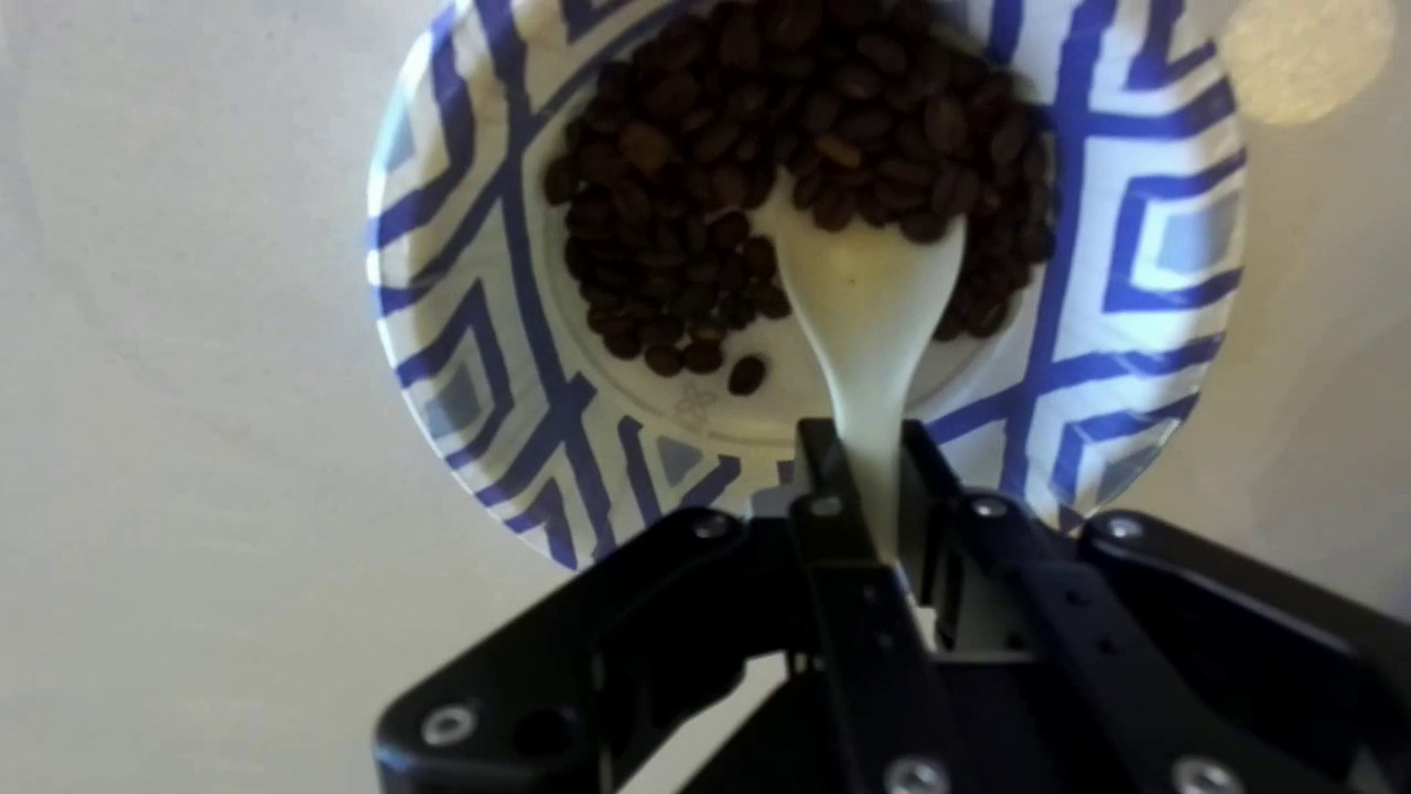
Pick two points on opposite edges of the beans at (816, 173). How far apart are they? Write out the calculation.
Real span: about 9.6 cm
Opposite edges: (567, 207), (1046, 142)
Span in pixels = sqrt((1046 - 567)^2 + (207 - 142)^2) = 483 px
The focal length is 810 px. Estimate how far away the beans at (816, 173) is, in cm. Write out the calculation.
Distance from the camera = focal length * real span / span in pixels = 810 * 9.6 / 483 = 16.1 cm
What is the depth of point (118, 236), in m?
0.173
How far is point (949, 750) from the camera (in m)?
0.072
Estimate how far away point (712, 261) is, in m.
0.171
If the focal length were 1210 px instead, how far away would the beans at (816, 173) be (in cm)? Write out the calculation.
Distance from the camera = focal length * real span / span in pixels = 1210 * 9.6 / 483 = 24.0 cm
